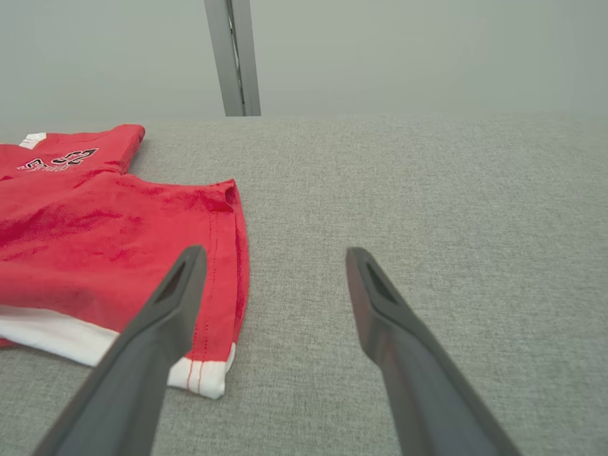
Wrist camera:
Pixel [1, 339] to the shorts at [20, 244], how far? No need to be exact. 6 cm
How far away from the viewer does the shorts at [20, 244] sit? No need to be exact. 21 cm
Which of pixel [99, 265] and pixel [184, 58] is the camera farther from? pixel [184, 58]
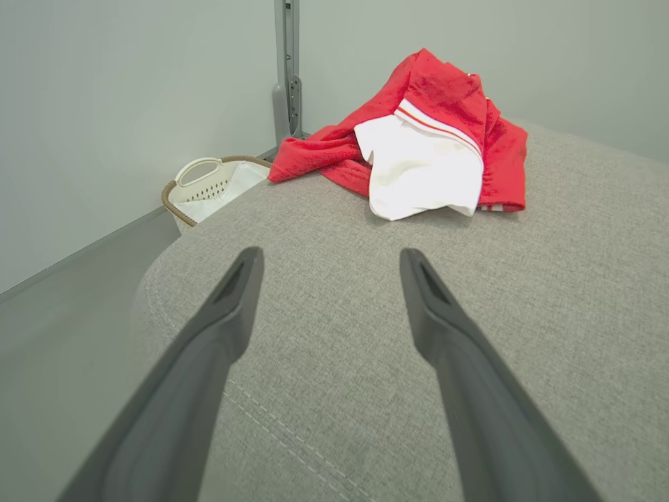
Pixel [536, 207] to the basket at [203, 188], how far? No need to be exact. 60 cm
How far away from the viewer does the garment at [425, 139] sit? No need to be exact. 30 cm
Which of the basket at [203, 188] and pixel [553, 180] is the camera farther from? the basket at [203, 188]
